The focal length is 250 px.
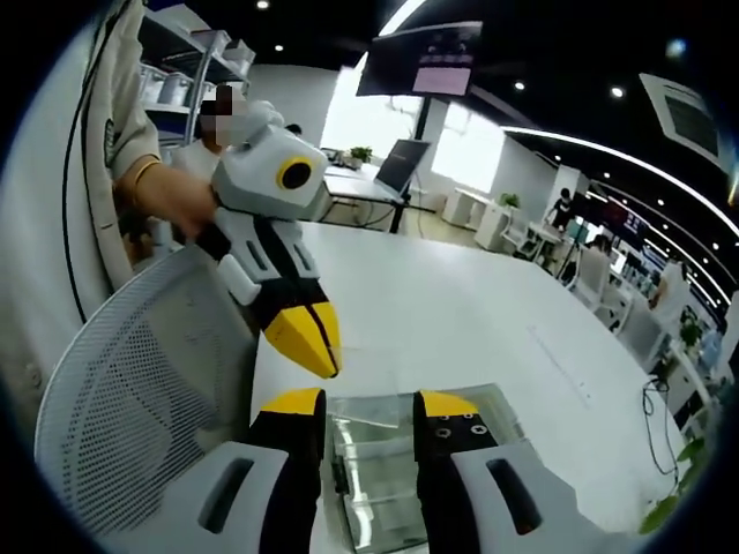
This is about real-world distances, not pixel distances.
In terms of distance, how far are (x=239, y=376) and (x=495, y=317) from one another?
1.694 ft

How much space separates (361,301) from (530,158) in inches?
244.24

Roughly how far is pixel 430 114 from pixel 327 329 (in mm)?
5207

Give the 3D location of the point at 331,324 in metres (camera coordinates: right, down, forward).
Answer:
(-0.025, 0.028, 0.159)

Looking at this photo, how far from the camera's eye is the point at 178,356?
171 mm

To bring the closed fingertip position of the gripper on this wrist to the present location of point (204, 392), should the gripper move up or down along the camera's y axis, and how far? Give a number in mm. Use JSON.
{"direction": "down", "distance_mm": 50}

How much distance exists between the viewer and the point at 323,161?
0.529 ft

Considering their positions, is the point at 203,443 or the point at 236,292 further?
the point at 203,443

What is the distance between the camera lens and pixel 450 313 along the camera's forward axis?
1.570 feet

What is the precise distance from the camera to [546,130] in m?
3.113

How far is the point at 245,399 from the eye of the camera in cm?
24.1

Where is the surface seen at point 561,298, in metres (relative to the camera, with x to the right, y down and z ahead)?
(0.755, 0.063, 0.746)

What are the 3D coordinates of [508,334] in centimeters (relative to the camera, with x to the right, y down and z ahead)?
(29.7, 11.1, 45.7)

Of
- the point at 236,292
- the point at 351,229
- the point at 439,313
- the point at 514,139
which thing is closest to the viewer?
the point at 236,292

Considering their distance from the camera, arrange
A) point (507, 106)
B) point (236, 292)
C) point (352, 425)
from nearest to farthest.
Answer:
point (236, 292), point (352, 425), point (507, 106)

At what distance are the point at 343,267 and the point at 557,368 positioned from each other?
20.80 inches

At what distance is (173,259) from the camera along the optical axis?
0.180 metres

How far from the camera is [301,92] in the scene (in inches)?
130.49

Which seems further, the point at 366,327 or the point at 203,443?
the point at 366,327

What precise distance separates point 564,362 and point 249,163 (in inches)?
25.08

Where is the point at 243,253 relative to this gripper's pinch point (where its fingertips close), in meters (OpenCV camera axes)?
(-0.082, -0.080, 0.009)

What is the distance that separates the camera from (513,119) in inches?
142.67

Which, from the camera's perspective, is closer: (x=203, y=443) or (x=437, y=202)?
(x=203, y=443)

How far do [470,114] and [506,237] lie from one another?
2.985 m

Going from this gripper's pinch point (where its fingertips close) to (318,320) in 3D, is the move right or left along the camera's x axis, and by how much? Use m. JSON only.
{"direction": "left", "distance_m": 0.037}

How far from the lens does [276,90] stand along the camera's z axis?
10.464 ft

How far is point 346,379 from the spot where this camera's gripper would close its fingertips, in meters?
0.025
